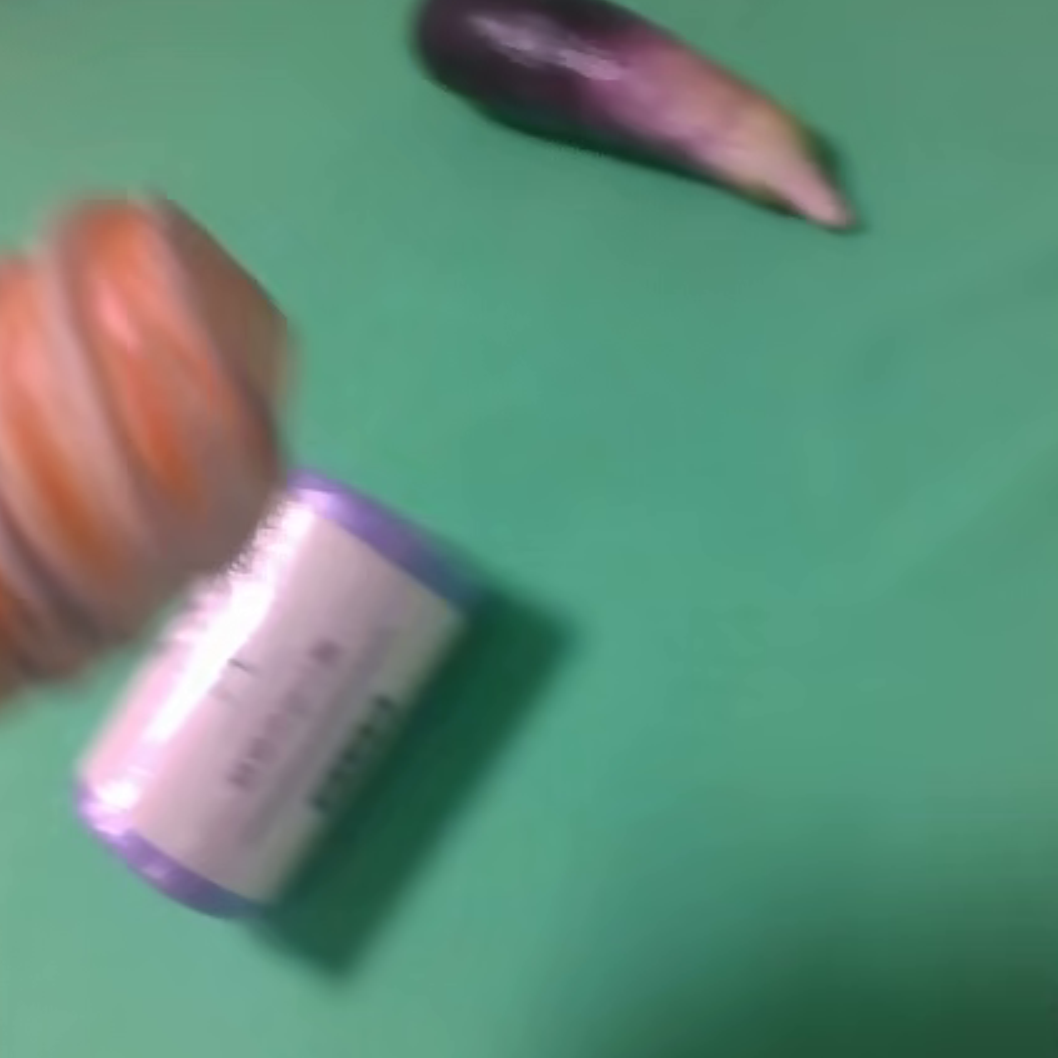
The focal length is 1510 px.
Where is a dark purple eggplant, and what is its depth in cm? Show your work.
Location: (622, 83)
Endpoints: (622, 157), (664, 30)
Apparent span = sqrt((664 - 622)**2 + (157 - 30)**2) = 134 px
True span ~ 3.8 cm
Distance = focal length * true span / apparent span = 1510 * 3.8 / 134 = 42.8 cm
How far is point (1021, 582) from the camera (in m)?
0.362
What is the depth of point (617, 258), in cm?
46.8
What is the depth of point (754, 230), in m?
0.446
